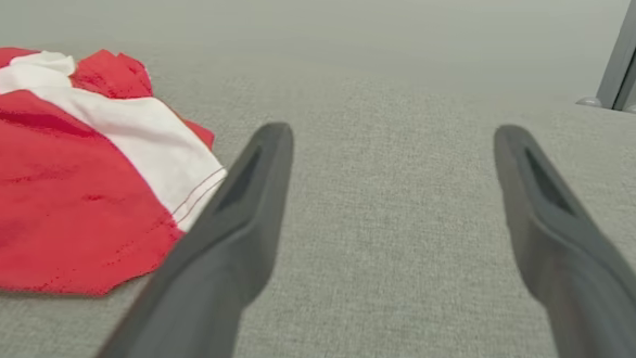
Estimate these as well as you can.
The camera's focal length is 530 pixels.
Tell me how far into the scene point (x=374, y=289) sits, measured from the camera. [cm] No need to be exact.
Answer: ~25 centimeters
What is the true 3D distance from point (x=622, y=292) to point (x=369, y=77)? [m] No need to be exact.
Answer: ~0.39 meters
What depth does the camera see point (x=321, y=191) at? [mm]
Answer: ~302 millimeters
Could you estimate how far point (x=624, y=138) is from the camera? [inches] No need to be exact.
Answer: ~15 inches
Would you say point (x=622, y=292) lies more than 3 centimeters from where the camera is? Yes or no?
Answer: Yes
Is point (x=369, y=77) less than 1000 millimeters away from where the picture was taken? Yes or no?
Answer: Yes
